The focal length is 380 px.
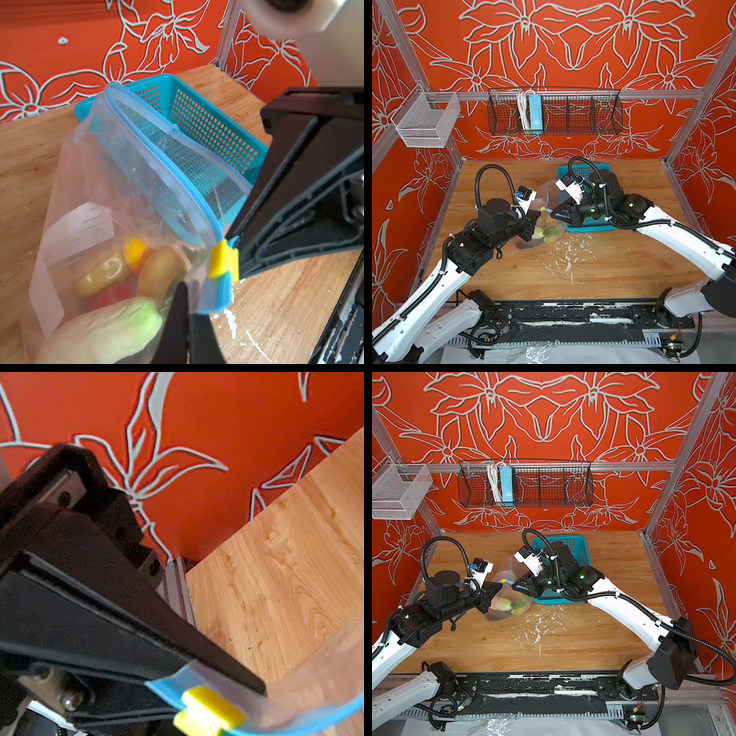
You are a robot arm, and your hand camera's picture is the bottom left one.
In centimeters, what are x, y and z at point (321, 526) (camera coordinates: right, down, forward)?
(19.8, -3.8, 51.0)

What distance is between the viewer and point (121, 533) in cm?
17.8

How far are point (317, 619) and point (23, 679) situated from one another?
37.1 centimetres

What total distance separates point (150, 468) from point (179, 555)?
0.548 ft

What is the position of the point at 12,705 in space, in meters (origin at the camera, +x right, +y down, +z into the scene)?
(-0.060, 0.052, 0.153)

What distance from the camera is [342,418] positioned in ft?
2.003

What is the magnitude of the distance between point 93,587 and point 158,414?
50.6 centimetres

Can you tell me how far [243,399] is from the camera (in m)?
0.581

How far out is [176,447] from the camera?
61.5cm

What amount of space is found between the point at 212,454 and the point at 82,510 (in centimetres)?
49.3

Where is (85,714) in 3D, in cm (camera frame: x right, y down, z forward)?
(-3.3, 5.4, 14.4)

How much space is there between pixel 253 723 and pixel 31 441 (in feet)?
1.874

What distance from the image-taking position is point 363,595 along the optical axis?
0.404 m

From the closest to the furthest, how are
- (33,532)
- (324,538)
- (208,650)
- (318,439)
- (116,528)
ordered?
(208,650) < (33,532) < (116,528) < (324,538) < (318,439)

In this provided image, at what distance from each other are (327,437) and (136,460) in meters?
0.320

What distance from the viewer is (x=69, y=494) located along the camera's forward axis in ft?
0.506

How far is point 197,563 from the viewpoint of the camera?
2.409 ft

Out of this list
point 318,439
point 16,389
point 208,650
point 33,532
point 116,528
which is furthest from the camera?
point 318,439

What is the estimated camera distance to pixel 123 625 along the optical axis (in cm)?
11.4

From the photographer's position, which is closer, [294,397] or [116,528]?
[116,528]

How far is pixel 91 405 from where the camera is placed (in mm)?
570

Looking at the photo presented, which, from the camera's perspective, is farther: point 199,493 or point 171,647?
point 199,493
